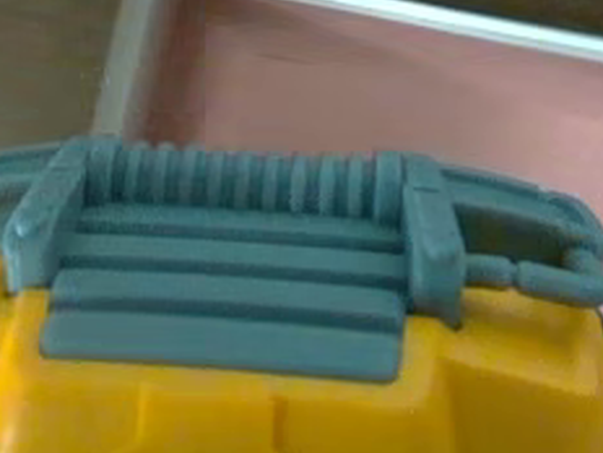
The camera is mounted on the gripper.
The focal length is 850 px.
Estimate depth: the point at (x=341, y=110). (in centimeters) 23.4 cm
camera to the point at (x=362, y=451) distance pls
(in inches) 2.3 in
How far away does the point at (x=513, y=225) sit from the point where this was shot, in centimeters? 7.6 cm
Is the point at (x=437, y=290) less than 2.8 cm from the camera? nope
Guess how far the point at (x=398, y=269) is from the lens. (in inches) 2.7 in
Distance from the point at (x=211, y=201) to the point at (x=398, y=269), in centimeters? 1.8 cm
